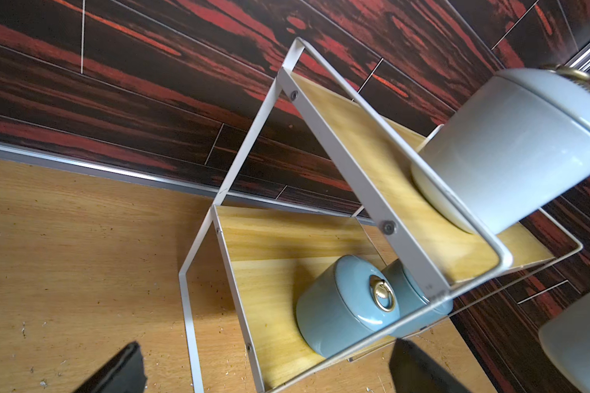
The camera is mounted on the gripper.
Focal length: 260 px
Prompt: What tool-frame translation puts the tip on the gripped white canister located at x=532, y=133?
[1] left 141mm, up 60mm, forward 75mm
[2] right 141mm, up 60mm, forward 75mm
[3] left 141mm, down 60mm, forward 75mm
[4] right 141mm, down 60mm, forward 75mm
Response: [2]

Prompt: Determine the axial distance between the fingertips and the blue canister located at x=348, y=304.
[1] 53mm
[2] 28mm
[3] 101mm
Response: [3]

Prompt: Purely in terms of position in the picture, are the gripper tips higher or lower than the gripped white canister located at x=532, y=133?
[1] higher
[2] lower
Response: [2]

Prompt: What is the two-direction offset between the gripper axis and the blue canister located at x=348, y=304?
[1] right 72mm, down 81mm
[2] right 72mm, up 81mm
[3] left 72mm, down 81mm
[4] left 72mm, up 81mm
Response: [1]

